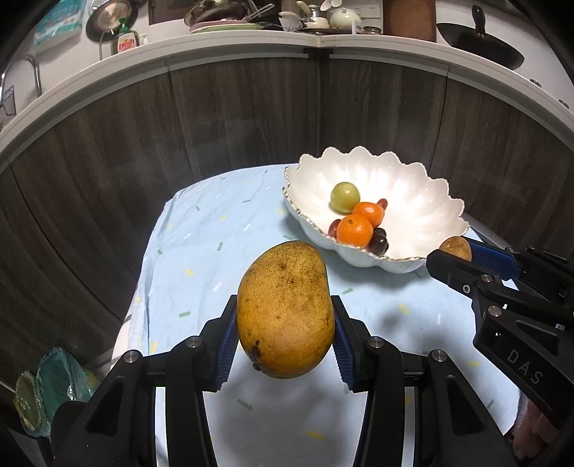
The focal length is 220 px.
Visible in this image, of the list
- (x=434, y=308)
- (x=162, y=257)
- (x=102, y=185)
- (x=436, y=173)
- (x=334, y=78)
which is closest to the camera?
(x=434, y=308)

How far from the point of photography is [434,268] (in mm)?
115

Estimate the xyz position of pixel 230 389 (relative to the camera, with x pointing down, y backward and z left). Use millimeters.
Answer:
(137, -171, 51)

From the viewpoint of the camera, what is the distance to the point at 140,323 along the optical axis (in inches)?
8.32

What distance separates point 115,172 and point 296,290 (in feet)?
1.516

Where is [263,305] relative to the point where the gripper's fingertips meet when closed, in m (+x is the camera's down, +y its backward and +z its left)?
(-0.008, 0.039, 0.009)

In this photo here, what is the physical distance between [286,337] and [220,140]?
0.511 meters

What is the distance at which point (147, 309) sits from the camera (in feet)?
0.742

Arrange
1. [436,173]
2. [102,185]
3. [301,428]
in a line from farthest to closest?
[436,173], [102,185], [301,428]

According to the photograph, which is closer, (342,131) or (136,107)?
(136,107)

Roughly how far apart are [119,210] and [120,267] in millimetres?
158

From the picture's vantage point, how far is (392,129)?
470 millimetres

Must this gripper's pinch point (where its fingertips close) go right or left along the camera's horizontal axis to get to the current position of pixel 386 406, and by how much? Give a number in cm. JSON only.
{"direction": "right", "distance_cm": 2.9}

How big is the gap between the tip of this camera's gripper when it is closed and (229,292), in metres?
0.139

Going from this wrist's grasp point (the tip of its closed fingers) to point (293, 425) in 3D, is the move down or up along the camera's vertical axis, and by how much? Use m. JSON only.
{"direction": "down", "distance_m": 0.123}

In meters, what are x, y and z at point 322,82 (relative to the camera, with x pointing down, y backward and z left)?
(-0.495, -0.537, -0.117)

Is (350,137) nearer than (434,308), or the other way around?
(434,308)

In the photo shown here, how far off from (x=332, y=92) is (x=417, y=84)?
0.894 feet

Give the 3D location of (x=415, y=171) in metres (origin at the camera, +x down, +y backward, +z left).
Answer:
(-0.136, -0.343, -0.244)

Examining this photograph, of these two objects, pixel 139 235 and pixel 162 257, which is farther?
pixel 139 235

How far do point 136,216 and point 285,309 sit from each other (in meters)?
0.489

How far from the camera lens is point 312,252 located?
12.0 centimetres

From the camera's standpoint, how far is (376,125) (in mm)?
499

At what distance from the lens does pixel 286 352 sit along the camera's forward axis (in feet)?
0.258

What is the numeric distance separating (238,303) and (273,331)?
27mm

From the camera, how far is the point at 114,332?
0.513 m

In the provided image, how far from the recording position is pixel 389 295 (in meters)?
0.238
